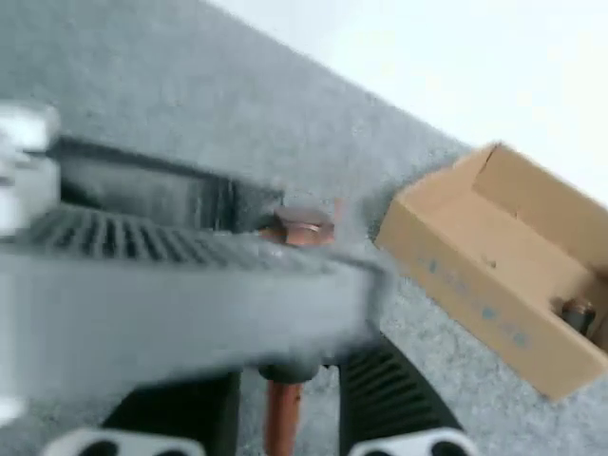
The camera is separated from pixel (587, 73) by 377 mm.
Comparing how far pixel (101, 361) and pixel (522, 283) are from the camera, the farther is pixel (522, 283).
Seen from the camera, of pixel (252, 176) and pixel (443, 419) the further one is pixel (252, 176).
